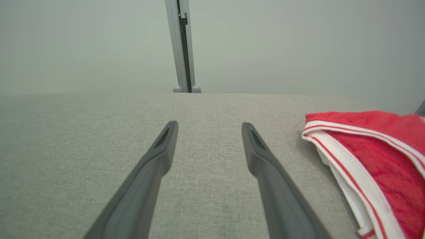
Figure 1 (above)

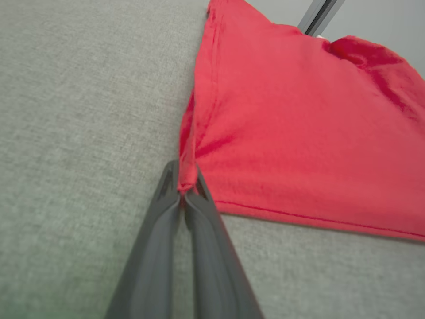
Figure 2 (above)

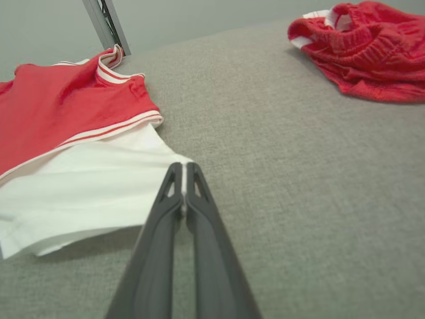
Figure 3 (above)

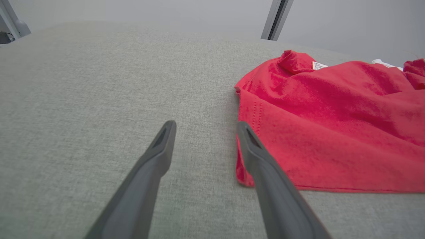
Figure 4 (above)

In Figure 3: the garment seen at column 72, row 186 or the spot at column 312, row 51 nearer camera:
The garment seen at column 72, row 186
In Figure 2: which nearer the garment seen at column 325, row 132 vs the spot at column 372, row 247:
The spot at column 372, row 247
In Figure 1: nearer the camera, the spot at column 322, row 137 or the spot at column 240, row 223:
The spot at column 240, row 223
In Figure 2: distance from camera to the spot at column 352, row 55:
26.2 centimeters
